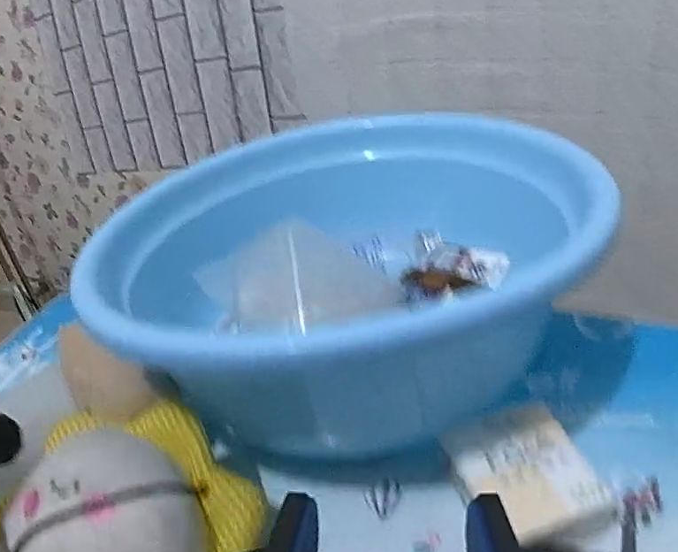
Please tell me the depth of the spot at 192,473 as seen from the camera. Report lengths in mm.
183 millimeters.
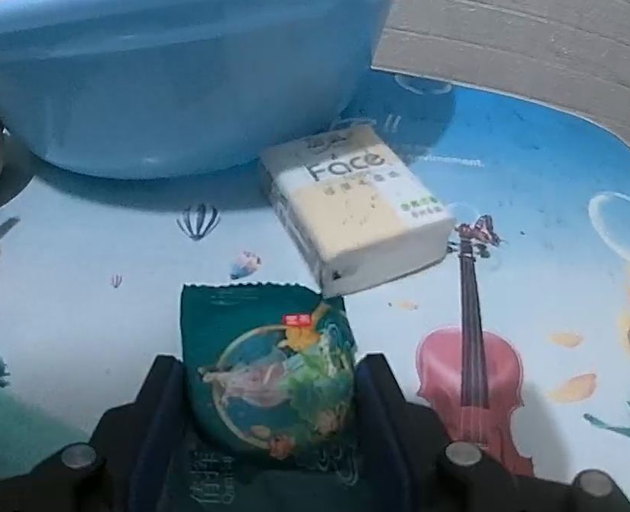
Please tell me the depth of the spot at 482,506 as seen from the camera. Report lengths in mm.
65 millimeters.
